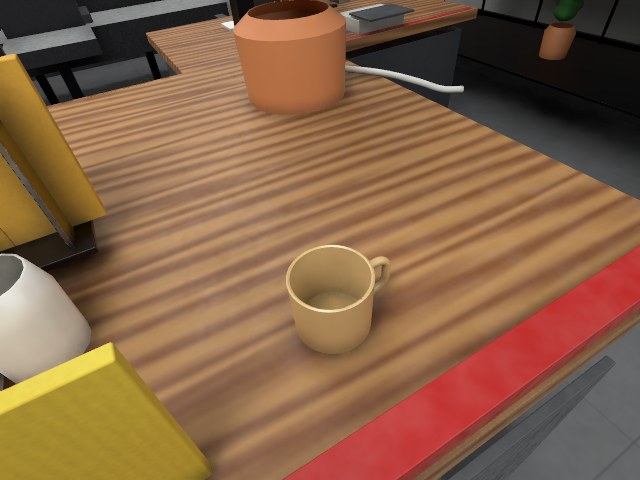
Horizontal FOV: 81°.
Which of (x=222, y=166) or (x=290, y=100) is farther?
(x=290, y=100)

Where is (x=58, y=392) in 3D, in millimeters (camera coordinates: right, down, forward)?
(-145, 85, 209)

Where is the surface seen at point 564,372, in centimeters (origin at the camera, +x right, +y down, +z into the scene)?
(27.1, 14.7, 42.0)

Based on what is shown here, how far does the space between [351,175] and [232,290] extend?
0.329 metres

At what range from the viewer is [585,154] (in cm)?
209.2

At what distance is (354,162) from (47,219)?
20.83 inches

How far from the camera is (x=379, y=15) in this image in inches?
56.45

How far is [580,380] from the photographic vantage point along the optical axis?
0.532 m

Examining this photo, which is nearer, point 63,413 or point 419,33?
point 63,413

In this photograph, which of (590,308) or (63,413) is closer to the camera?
(63,413)

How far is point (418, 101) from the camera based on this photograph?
37.17 inches

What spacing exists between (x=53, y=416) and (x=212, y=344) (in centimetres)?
25.8

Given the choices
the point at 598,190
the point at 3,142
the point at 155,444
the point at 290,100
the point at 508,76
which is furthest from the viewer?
the point at 508,76

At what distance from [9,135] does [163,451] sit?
44.0cm

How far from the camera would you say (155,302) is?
0.528 m

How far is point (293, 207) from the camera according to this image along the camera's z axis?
664 mm

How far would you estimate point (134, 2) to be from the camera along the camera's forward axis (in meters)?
2.985

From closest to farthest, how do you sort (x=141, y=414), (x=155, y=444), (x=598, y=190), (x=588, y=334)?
1. (x=141, y=414)
2. (x=155, y=444)
3. (x=588, y=334)
4. (x=598, y=190)

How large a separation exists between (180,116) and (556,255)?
883mm

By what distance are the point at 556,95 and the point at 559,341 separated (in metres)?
2.883

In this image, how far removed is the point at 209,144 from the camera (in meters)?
0.850

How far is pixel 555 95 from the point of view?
264.7 cm

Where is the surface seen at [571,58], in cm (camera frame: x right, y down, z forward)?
(143.8, -103.8, 216.0)
